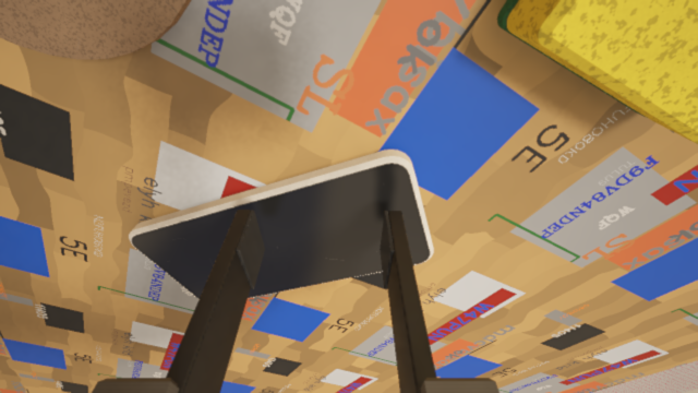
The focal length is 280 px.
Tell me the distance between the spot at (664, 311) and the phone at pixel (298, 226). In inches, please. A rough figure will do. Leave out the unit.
10

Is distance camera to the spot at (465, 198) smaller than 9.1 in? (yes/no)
Yes.

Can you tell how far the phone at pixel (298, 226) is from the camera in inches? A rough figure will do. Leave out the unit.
5

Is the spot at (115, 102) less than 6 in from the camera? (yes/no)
Yes.

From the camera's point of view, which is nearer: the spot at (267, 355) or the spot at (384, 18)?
spot at (384, 18)

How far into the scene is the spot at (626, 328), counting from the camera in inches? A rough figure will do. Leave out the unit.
8

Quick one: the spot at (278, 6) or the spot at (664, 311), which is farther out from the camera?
spot at (664, 311)

